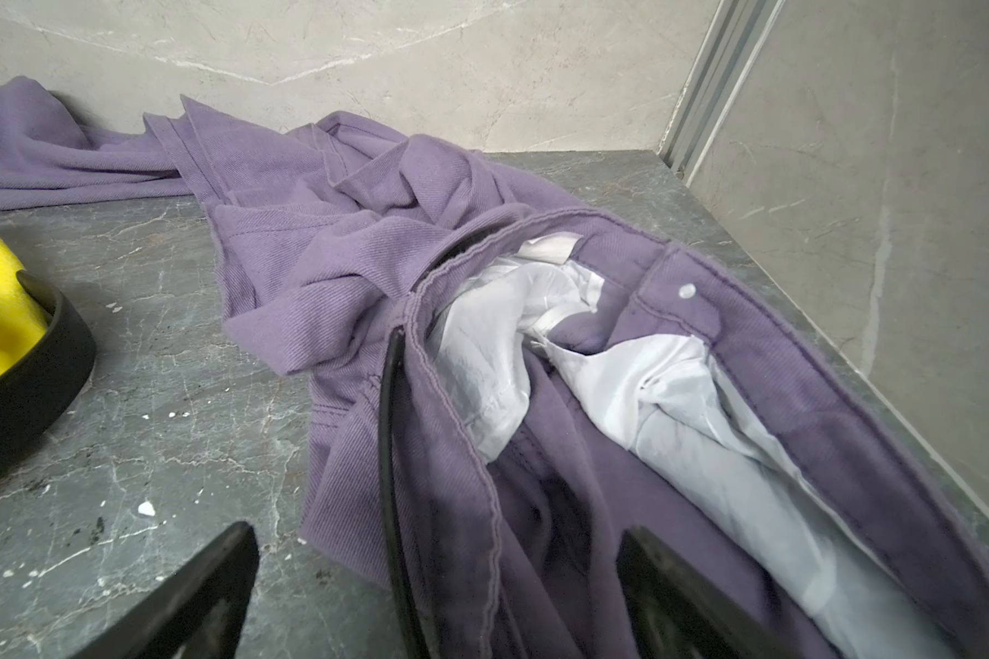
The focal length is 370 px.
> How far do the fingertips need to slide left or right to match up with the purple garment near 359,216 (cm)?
Best guess: 5.0 centimeters left.
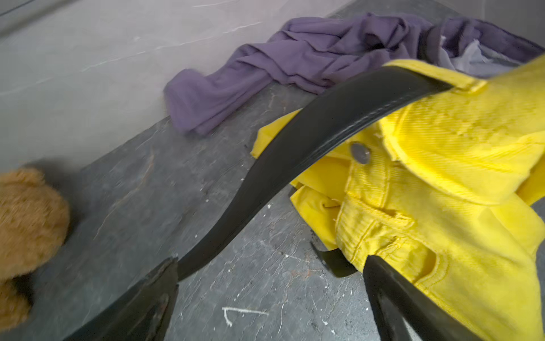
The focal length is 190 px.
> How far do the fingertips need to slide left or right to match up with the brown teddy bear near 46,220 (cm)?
Best guess: 34.3 centimeters left.
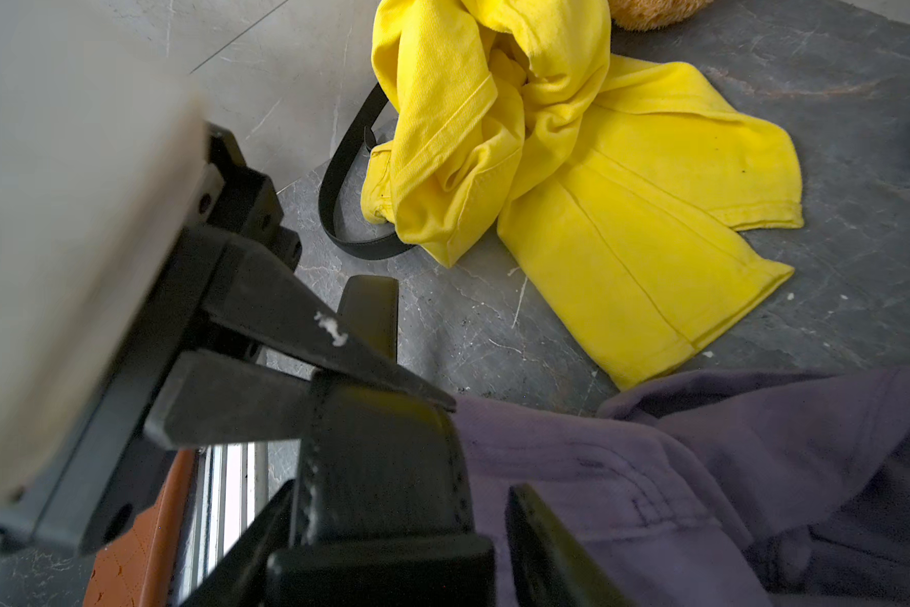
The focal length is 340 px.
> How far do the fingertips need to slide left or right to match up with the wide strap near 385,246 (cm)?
Best guess: 3.4 centimeters left.
